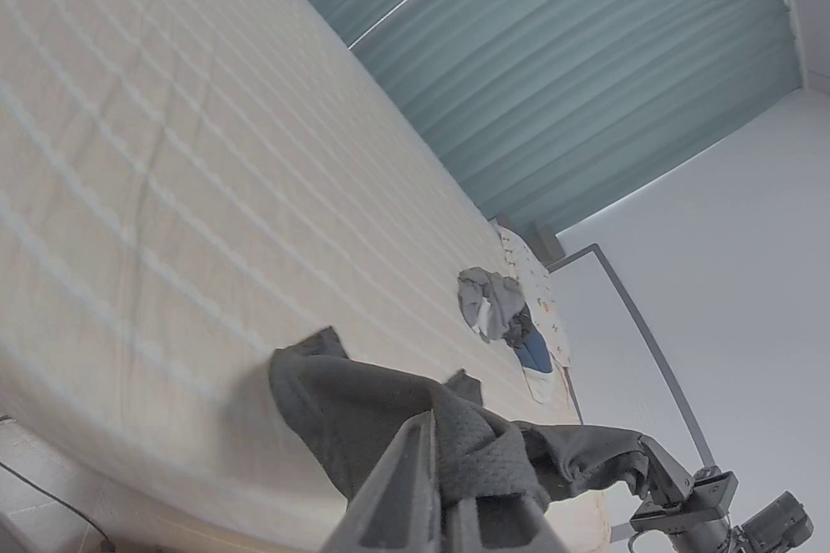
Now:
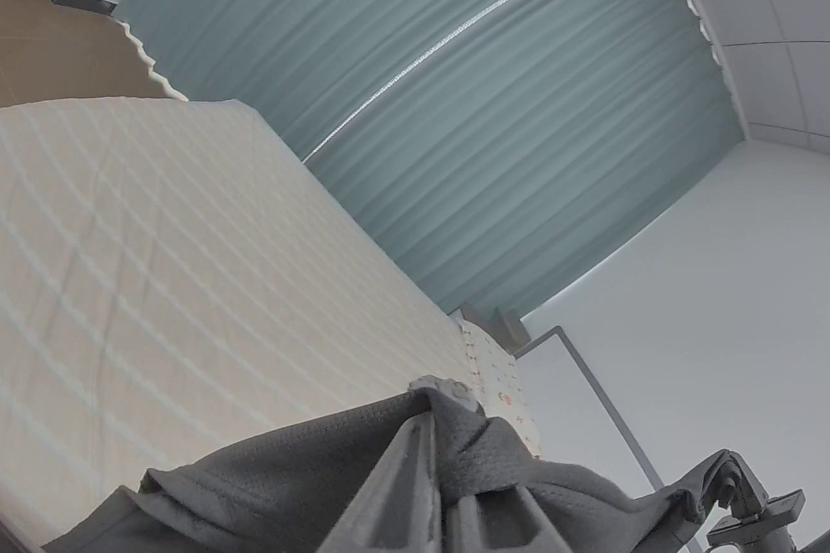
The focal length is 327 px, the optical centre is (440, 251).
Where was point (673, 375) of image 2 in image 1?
[710, 304]
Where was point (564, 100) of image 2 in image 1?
[626, 10]
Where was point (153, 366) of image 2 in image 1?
[207, 205]
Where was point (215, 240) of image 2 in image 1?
[271, 96]
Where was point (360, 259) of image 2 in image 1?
[408, 148]
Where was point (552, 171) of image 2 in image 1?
[606, 83]
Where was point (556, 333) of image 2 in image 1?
[593, 251]
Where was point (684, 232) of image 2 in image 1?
[732, 167]
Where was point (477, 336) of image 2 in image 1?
[516, 244]
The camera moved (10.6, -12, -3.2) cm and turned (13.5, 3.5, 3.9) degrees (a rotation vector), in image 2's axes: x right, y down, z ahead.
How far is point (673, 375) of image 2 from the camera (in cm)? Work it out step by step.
Same point in image 1: (710, 304)
Lens distortion: too large to triangulate
Depth by eye ≈ 120.7 cm
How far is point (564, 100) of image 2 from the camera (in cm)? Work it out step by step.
Same point in image 1: (626, 10)
Lens distortion: too large to triangulate
Depth by eye ≈ 167.8 cm
